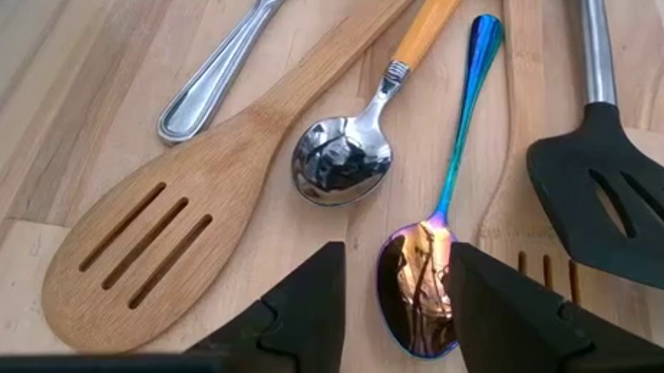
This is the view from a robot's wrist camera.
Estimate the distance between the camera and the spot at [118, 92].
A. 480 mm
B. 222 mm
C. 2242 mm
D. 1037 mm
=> B
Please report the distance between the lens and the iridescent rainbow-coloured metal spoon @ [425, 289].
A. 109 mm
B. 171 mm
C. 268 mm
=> B
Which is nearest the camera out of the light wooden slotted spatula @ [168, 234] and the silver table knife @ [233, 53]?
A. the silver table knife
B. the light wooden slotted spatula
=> B
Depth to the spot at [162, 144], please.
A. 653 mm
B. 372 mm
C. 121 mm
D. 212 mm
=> D
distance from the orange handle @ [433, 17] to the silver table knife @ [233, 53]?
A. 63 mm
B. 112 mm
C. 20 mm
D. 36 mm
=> B
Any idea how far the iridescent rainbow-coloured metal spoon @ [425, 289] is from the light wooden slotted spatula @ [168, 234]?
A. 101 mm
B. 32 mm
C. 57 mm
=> A
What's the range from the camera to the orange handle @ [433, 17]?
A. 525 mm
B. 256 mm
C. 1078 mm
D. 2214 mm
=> B
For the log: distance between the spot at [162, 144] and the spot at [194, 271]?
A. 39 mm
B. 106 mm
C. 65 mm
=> C
